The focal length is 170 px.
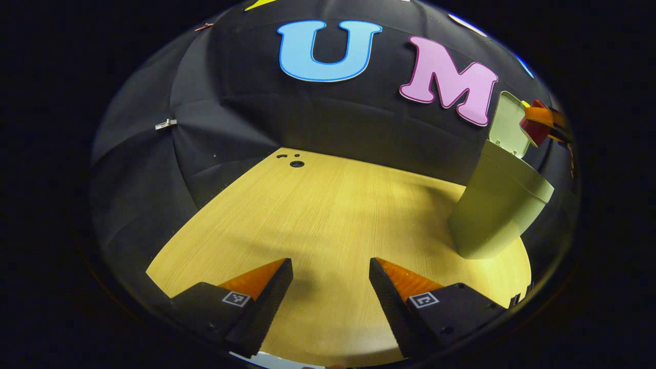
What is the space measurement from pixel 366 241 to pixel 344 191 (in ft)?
0.638

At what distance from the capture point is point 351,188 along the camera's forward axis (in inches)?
19.73

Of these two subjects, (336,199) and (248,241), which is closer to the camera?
(248,241)

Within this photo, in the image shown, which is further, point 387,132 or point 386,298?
point 387,132

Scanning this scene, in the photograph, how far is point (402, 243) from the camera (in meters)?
0.325

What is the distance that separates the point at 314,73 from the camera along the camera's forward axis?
0.396 metres

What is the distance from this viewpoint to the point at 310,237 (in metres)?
0.327

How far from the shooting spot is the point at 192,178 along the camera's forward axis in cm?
54.3

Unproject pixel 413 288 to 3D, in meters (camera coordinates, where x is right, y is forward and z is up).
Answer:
(0.059, 0.083, -0.077)

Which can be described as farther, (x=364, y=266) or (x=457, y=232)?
(x=457, y=232)

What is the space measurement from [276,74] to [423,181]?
0.718 m

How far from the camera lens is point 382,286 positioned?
0.103m

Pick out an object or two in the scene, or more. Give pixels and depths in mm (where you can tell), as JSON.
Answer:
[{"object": "lid", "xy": [507, 123]}, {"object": "can", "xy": [533, 125]}, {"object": "bare wooden desktop", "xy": [328, 215], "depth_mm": 389}]

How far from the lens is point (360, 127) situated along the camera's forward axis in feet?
1.734

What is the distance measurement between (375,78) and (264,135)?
51.2 cm

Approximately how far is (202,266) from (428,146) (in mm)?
759

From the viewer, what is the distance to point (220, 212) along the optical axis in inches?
13.58

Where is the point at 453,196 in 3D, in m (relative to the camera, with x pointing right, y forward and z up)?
(0.489, 0.512, -0.027)
